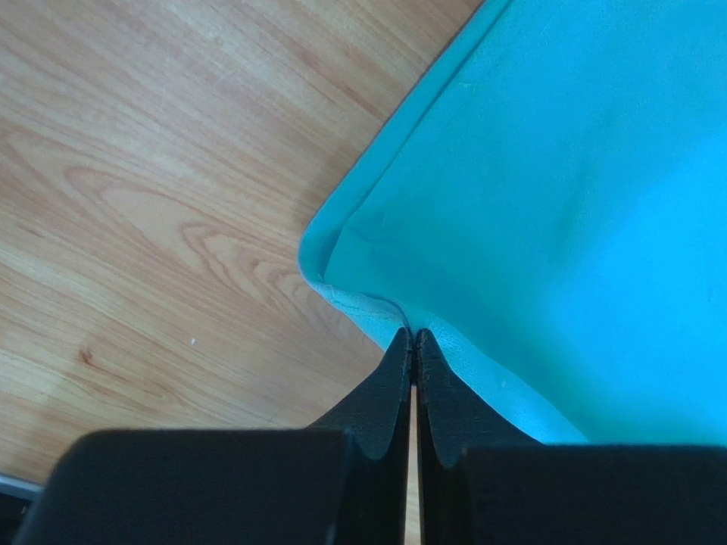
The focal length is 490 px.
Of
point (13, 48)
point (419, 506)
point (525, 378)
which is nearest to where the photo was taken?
point (419, 506)

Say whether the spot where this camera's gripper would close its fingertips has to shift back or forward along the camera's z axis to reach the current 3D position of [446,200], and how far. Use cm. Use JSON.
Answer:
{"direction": "forward", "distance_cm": 5.7}

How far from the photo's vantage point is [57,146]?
186 millimetres

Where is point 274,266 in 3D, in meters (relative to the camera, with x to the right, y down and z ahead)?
(-0.037, -0.003, 0.215)

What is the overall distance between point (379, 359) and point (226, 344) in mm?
72

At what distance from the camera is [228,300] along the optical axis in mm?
222

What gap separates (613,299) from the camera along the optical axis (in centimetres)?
23.5

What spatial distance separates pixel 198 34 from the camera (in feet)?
0.56

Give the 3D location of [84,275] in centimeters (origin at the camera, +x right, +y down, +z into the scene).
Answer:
(-11.2, 0.2, 21.2)

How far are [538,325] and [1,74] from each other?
23.6 cm

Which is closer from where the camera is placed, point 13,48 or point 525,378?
point 13,48

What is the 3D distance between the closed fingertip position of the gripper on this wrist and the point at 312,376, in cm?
11.1

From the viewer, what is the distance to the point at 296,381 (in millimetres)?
247

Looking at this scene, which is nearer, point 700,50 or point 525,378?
point 700,50

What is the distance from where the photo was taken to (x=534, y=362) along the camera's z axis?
252 mm

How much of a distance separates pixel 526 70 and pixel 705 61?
0.07 metres

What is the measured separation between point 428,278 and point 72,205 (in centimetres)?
14.4

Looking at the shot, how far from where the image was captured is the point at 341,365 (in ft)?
0.80

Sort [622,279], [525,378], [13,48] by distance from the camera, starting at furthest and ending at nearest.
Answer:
[525,378]
[622,279]
[13,48]

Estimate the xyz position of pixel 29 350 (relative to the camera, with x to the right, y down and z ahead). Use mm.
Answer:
(-143, 34, 227)

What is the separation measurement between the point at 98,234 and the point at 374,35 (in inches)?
5.14

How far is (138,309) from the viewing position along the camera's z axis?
0.22 metres

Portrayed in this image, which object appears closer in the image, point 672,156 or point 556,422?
point 672,156

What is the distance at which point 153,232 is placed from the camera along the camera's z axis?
0.20m

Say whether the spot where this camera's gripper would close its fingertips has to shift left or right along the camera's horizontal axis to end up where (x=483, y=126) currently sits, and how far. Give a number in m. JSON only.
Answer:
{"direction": "right", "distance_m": 0.032}

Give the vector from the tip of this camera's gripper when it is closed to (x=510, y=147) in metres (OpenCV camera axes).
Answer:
(0.045, -0.071, 0.048)

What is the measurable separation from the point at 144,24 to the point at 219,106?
0.107 ft
